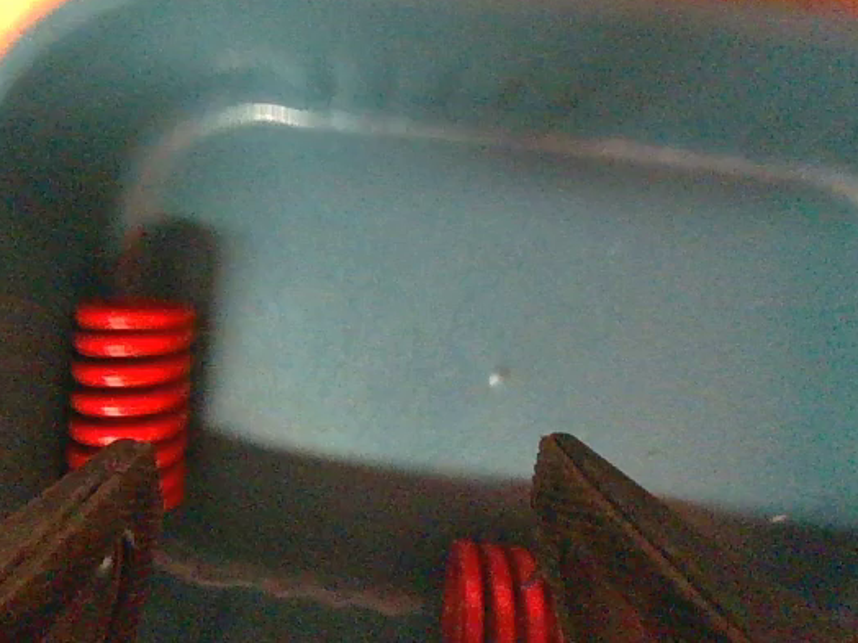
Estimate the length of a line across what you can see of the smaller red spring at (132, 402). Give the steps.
True span ≈ 2.8 cm
Edges: (71, 398), (187, 407)
Apparent span = sqrt((187 - 71)^2 + (407 - 398)^2) = 116 px
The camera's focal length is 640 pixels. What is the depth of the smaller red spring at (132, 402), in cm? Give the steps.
Depth = focal length * true span / apparent span = 640 * 2.8 / 116 = 15.4 cm
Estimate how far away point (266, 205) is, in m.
0.179
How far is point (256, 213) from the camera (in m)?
0.179
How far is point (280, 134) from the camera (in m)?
0.178
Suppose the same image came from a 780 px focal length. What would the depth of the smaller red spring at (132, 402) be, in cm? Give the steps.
Depth = focal length * true span / apparent span = 780 * 2.8 / 116 = 18.8 cm
